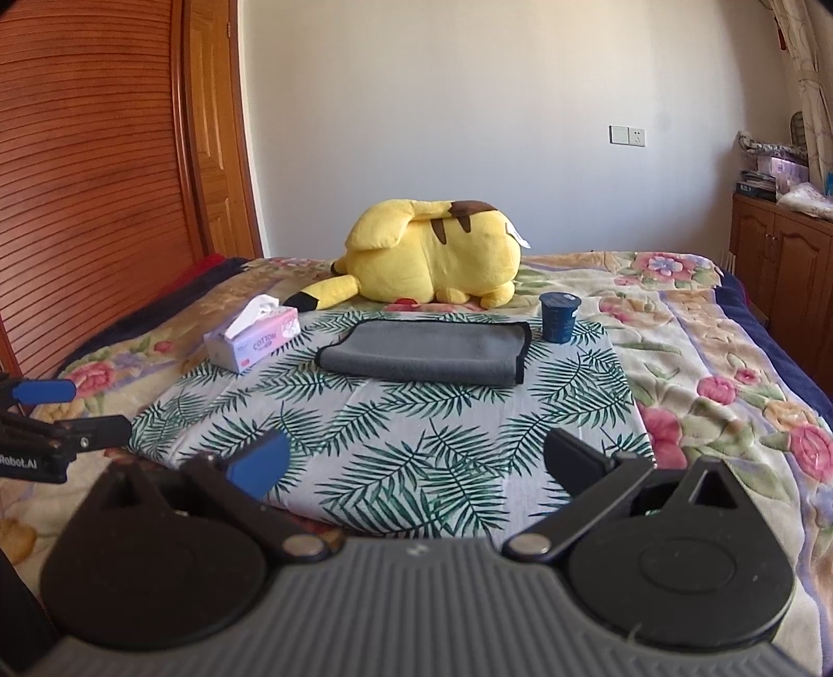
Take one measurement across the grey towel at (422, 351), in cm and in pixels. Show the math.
Actual size ≈ 28.1 cm
Edge pixels: (320, 349), (525, 354)
Apparent size = √((525 - 320)² + (354 - 349)²) = 205 px
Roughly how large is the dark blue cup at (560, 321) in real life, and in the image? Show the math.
Actual size ≈ 7.7 cm
Edge pixels: (560, 292), (560, 343)
Apparent size = 343 - 292 = 51 px
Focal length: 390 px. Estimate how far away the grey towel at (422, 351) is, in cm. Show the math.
Distance from the camera = focal length × actual size / apparent size = 390 × 28.1 / 205 = 53.5 cm
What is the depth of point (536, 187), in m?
1.507
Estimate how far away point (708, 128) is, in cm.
112.6
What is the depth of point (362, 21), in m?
1.302
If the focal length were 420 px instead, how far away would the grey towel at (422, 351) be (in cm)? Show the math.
Distance from the camera = focal length × actual size / apparent size = 420 × 28.1 / 205 = 57.6 cm
